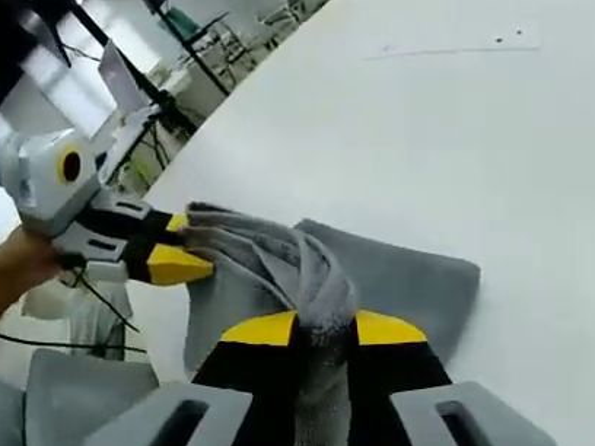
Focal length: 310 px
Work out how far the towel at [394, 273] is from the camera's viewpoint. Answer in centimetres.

Roughly 21.8 cm from the viewpoint.

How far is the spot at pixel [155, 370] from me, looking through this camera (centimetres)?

About 33.8 cm from the camera.

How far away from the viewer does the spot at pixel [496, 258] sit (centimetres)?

It's 18.7 cm away.

